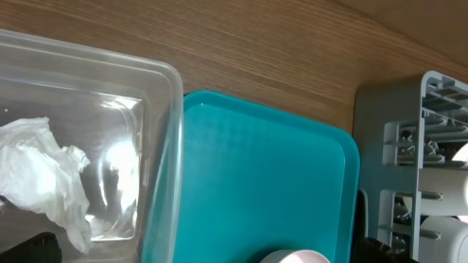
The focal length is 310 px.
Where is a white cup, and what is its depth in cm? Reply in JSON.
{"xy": [462, 185], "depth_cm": 40.3}
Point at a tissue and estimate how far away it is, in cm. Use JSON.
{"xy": [19, 163], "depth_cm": 25.7}
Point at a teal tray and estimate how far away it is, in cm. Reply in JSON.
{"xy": [270, 173], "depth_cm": 41.8}
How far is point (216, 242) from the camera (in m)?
0.38
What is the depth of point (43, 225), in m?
0.31
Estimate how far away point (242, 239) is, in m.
0.40
